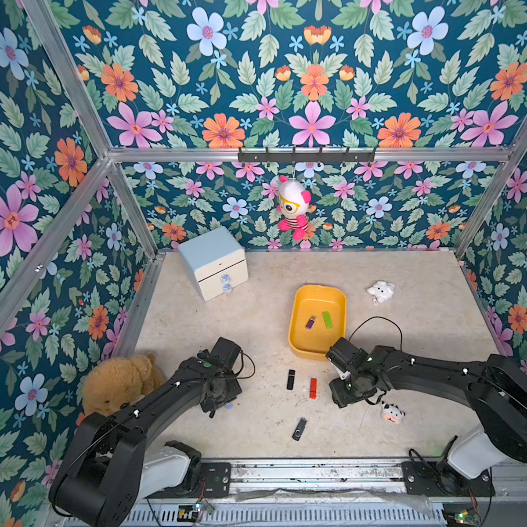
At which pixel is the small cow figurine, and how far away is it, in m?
(392, 414), 0.825 m
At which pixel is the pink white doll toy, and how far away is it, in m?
(294, 198), 0.979 m
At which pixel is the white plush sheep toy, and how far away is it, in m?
(382, 292), 1.065 m
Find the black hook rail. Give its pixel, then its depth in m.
(267, 157), 0.936 m
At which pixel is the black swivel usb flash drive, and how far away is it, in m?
(297, 434), 0.814 m
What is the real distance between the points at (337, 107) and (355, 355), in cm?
64.9
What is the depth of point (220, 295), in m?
1.09
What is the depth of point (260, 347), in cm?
97.8
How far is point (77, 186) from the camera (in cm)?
84.7
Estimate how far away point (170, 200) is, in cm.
109.5
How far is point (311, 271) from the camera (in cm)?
117.1
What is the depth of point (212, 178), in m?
1.03
